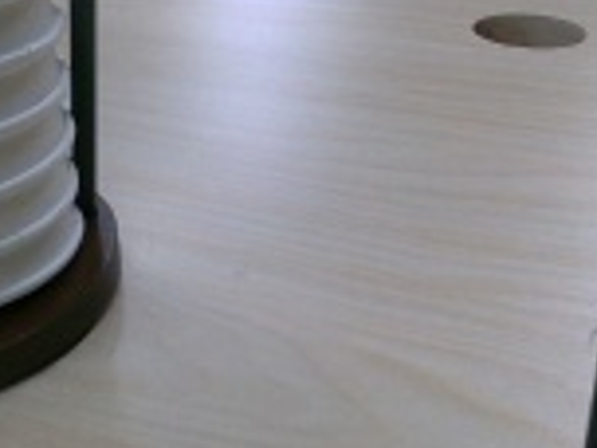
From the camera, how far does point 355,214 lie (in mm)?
262

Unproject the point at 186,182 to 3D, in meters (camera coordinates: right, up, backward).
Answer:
(-0.037, 0.013, -0.278)

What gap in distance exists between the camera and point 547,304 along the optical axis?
22.6cm

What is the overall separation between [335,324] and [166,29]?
0.24m

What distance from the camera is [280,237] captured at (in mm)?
249

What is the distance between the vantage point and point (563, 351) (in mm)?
209

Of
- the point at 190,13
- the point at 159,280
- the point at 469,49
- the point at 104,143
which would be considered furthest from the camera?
the point at 190,13

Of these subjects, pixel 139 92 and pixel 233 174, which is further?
pixel 139 92

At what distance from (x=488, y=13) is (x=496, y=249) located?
8.54 inches

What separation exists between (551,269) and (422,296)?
3.9cm

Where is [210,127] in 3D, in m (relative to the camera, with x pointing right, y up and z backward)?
(-0.033, 0.035, -0.314)

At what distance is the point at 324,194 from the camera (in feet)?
0.90

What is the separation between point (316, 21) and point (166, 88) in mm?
106

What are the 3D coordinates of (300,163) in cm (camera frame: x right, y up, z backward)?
(0.0, 2.0, -29.1)

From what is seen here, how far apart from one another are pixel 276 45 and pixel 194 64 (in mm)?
43

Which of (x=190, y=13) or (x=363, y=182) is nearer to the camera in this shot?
(x=363, y=182)

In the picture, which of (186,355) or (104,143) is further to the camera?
(104,143)

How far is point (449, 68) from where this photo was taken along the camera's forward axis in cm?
36.8

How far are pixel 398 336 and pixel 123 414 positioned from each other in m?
0.07

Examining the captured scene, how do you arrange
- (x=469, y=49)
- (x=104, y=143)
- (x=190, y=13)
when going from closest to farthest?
(x=104, y=143) < (x=469, y=49) < (x=190, y=13)

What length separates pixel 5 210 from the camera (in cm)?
18.3

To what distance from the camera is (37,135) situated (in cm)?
18.7

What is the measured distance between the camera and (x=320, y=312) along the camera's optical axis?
0.718ft
